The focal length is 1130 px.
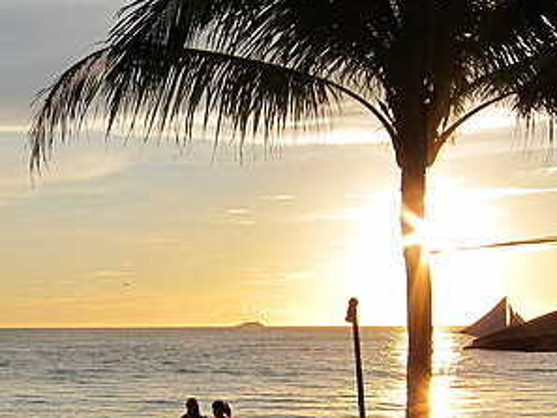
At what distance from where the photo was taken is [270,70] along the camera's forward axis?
11219 millimetres

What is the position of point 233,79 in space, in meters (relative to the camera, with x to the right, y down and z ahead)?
(-0.45, -1.26, 11.25)

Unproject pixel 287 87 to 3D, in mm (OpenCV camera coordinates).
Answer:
(72, -1184, 11377)

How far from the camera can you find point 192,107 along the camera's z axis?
11.2 metres

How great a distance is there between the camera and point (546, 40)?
35.7 feet

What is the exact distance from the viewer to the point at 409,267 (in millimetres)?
10868

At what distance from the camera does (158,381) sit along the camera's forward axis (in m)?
69.9

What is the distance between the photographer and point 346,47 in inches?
422

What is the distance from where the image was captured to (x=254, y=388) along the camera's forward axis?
64295 mm

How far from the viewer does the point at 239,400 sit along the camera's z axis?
2136 inches

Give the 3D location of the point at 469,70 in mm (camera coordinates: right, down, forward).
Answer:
(1731, -1267, 11074)

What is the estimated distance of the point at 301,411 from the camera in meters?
46.0
